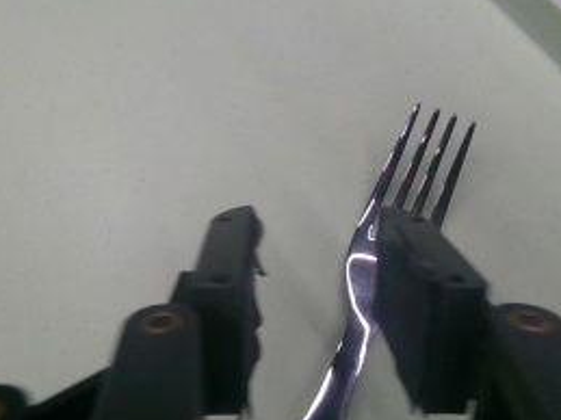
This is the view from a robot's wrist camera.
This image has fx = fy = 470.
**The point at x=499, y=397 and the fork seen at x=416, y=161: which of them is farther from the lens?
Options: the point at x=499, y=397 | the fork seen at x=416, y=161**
the fork seen at x=416, y=161

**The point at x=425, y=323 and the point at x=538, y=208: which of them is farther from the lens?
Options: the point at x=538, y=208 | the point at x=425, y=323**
the point at x=538, y=208

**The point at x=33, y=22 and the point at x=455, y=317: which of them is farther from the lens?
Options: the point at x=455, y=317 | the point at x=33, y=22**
the point at x=33, y=22

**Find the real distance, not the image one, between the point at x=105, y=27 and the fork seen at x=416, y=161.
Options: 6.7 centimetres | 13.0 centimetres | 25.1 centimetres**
13.0 centimetres

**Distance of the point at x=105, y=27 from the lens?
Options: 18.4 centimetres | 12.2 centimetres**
18.4 centimetres

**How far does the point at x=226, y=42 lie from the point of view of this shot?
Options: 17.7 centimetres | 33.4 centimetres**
17.7 centimetres

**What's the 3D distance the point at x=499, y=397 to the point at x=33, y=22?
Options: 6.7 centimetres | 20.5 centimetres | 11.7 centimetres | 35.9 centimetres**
20.5 centimetres

